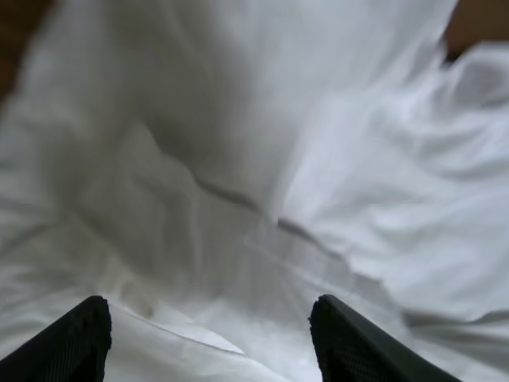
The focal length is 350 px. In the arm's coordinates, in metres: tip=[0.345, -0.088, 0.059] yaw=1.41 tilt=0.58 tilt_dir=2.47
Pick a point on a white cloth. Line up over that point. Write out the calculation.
White cloth: pixel (208, 120)
Spot straight below the gripper: (165, 270)
Gap right in the image ≈ 0.020 m
Gap up in the image ≈ 0.072 m
Image right, in the arm's axes = (cos(yaw), sin(yaw)) = (cos(1.41), sin(1.41)) = (0.160, 0.987)
Image up, in the arm's axes = (-sin(yaw), cos(yaw)) = (-0.987, 0.160)
Move = gap right × image right + gap up × image up = 0.020 × (0.160, 0.987) + 0.072 × (-0.987, 0.160) = (-0.068, 0.031) m
New position = tip + move = (0.345, -0.088) + (-0.068, 0.031) = (0.277, -0.057) m
Length of the move = √((-0.068)² + 0.031²) = 0.075 m
Lined up already (within 0.02 m)? 0.075 ≥ 0.02, so no
